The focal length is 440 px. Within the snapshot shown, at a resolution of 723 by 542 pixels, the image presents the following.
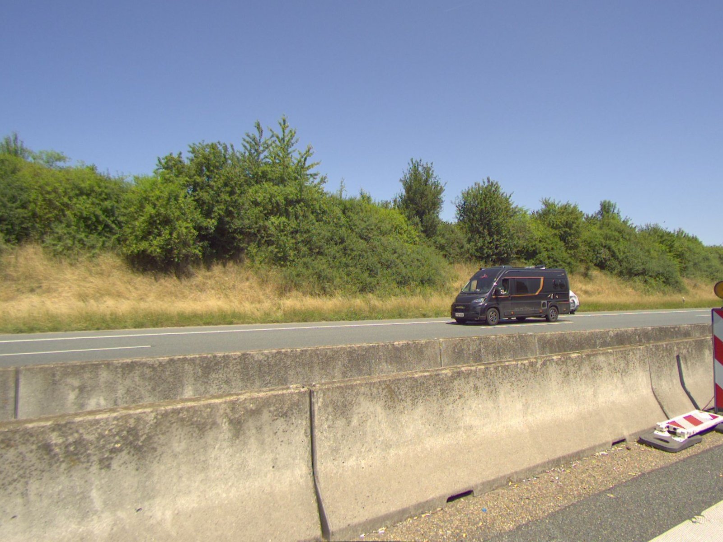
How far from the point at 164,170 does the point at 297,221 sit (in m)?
8.01

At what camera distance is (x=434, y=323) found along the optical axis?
18.1 m

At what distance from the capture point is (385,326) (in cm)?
1664

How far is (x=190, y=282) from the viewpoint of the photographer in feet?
78.5

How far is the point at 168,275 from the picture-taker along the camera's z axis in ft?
78.4

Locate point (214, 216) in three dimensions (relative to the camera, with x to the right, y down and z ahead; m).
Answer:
(-8.32, -2.97, 25.52)

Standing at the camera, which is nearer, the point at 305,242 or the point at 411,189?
the point at 305,242

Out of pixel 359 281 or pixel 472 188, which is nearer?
pixel 359 281

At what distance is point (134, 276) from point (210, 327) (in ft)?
28.6

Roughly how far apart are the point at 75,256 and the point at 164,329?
10.1m

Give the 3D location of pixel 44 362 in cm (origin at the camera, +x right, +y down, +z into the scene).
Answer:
(-612, 170, 874)

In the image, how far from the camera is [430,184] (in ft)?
120

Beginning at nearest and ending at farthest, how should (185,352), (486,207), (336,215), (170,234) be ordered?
(185,352), (170,234), (336,215), (486,207)

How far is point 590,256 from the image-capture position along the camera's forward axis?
47445 millimetres

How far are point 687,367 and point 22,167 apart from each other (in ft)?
94.3

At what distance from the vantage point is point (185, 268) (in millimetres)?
24855

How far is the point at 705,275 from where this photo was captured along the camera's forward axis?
56105 mm

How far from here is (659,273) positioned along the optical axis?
46950 mm

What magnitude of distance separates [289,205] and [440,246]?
525 inches

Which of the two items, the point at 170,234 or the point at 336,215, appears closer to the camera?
the point at 170,234

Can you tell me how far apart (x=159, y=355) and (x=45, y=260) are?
53.8 feet

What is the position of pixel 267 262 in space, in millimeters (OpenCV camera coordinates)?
(-5388, -483, 25779)

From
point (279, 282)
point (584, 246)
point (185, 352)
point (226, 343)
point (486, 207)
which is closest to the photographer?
point (185, 352)
